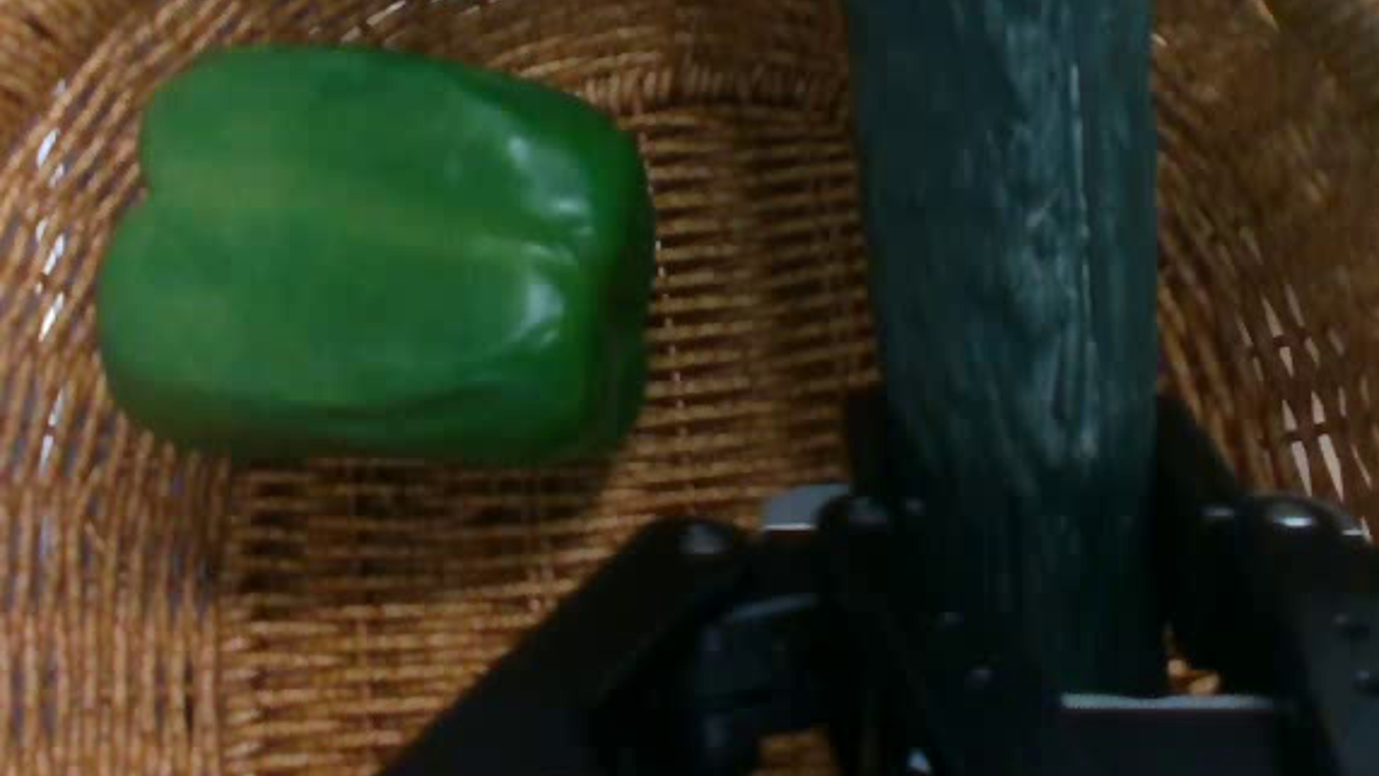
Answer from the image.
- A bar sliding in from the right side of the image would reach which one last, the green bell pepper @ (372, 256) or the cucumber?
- the green bell pepper
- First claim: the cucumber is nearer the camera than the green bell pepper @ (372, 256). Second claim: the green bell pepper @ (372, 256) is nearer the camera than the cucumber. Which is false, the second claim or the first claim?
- the second claim
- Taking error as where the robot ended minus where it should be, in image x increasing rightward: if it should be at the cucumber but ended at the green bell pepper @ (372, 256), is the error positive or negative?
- negative
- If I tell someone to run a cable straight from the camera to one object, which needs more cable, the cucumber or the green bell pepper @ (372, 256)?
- the green bell pepper
